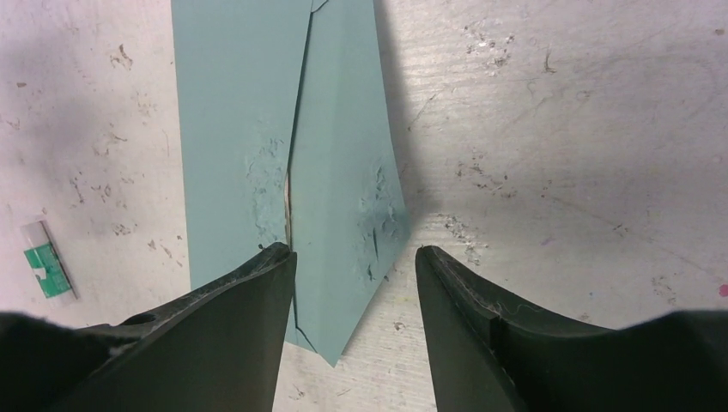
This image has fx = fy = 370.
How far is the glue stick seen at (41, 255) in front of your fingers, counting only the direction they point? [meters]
about 0.100 m
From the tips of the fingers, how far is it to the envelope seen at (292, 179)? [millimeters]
about 85 mm
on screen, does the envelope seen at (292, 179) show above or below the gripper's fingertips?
above
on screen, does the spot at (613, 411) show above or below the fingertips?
below
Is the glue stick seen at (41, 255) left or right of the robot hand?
left
